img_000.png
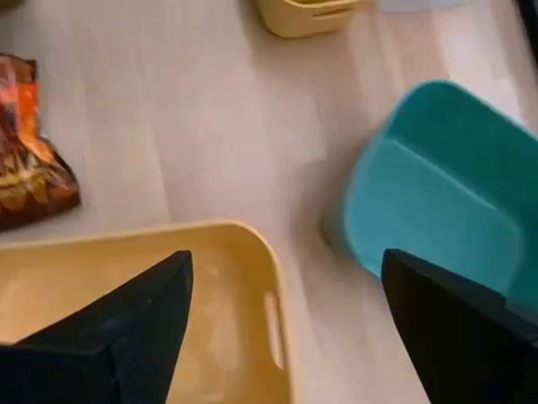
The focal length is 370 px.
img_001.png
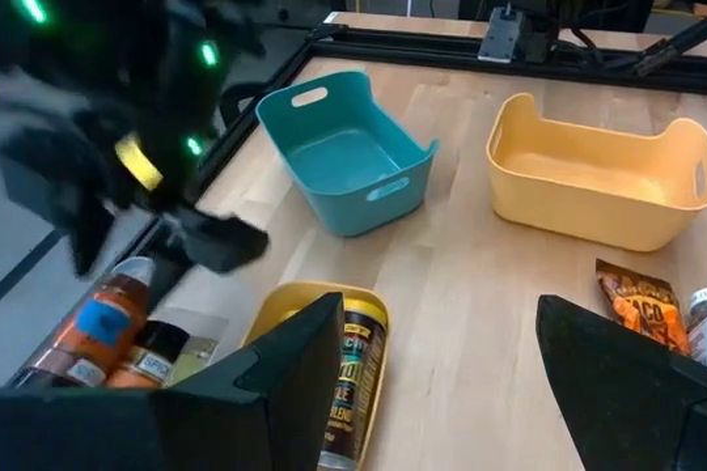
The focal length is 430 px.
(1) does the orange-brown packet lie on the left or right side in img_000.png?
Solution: left
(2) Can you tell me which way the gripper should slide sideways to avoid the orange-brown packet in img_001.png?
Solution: left
